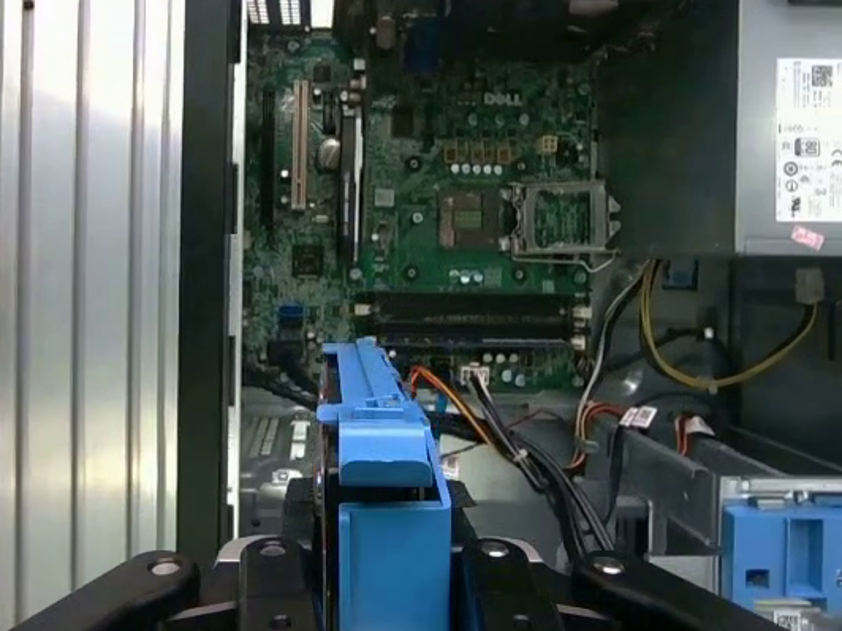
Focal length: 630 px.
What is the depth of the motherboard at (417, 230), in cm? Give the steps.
Physical size ≈ 20.5 cm
Opposite edges: (402, 369), (436, 72)
Apparent size = sqrt((436 - 402)^2 + (369 - 72)^2) = 299 px
Depth = focal length * physical size / apparent size = 630 * 20.5 / 299 = 43.2 cm
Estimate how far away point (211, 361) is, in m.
0.27
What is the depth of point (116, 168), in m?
0.45
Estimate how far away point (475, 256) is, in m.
0.43
